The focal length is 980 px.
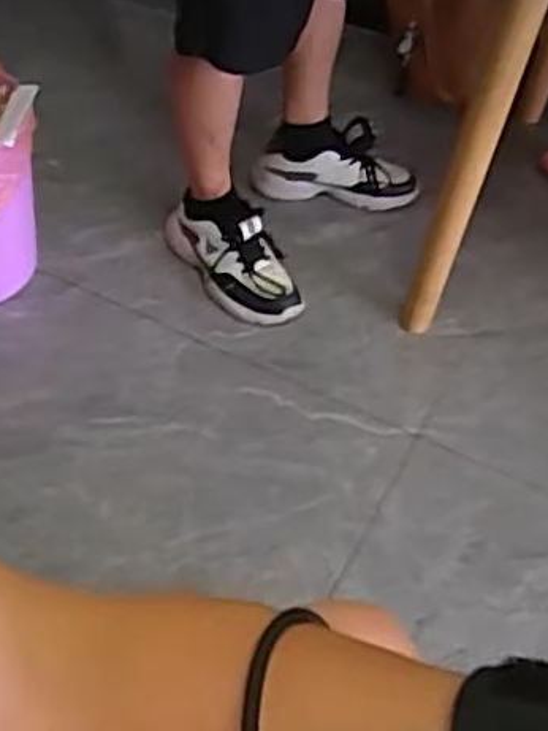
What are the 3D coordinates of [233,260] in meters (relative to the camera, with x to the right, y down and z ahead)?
(-0.056, -0.145, 1.332)

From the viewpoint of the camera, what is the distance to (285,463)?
1.189 metres

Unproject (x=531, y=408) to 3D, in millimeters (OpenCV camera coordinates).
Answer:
(332, 51, 1293)

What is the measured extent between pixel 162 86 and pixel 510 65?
73.9 cm

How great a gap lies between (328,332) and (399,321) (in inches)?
3.90

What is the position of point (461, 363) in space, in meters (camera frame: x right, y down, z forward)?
(0.252, -0.006, 1.336)

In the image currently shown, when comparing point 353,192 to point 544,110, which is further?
point 544,110

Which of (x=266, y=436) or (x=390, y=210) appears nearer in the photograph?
(x=266, y=436)

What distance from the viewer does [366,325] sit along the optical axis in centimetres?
136.1

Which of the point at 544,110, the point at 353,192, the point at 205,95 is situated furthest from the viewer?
the point at 544,110

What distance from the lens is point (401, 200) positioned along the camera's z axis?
5.047 ft

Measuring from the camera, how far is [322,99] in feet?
4.646

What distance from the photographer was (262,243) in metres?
1.331

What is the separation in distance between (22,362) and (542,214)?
843mm

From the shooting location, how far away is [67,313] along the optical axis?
4.405ft

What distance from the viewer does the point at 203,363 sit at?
4.267 ft

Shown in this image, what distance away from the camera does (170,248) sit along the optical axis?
4.639ft

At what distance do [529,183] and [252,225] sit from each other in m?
0.561

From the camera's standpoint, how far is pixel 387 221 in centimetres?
153.3

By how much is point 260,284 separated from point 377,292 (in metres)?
0.178

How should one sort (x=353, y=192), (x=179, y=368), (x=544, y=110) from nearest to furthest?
(x=179, y=368) → (x=353, y=192) → (x=544, y=110)

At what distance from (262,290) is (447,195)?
0.922ft

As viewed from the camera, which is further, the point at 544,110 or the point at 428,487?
the point at 544,110
